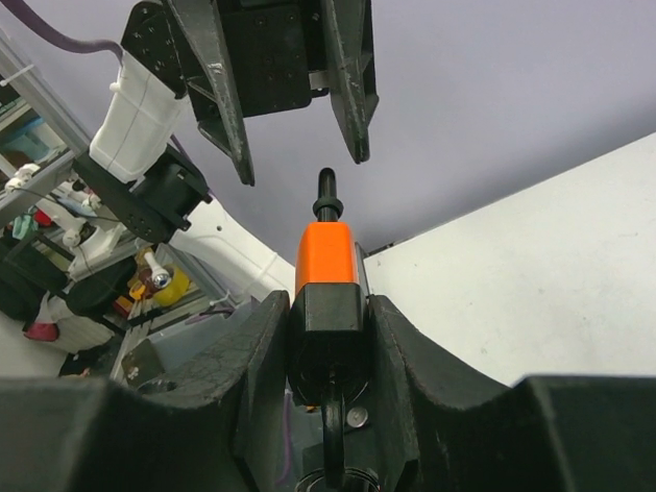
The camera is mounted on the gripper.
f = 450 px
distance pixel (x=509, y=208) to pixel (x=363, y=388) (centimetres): 72.3
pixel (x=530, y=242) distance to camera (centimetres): 69.8
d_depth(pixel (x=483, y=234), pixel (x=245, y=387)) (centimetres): 68.5
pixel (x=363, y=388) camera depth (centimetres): 12.8
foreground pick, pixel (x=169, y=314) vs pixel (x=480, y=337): pixel (x=480, y=337)
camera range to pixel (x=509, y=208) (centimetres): 77.6
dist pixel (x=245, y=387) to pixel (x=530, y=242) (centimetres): 70.6
